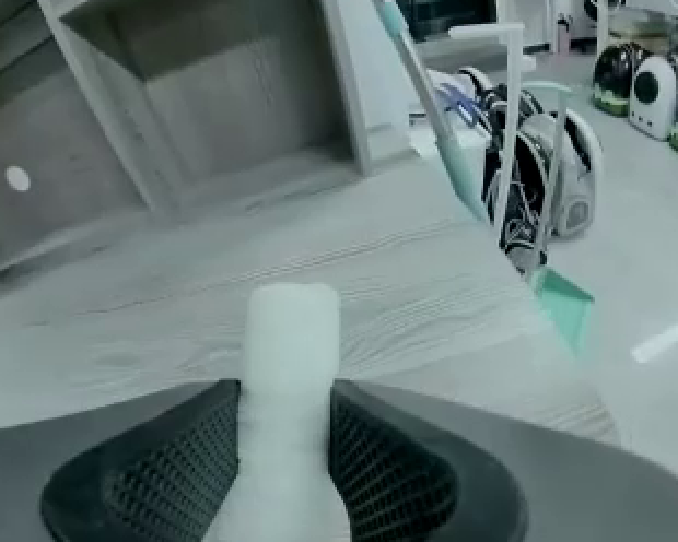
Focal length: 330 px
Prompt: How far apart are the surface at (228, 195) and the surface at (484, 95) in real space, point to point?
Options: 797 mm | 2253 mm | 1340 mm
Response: 1340 mm

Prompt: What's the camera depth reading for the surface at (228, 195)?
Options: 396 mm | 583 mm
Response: 396 mm

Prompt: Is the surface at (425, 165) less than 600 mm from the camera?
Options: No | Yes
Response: Yes

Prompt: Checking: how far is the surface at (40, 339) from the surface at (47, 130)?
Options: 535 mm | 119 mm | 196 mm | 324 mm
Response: 324 mm

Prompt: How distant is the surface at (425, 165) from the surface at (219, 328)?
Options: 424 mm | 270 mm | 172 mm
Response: 270 mm

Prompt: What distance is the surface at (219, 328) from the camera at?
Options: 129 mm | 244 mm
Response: 244 mm

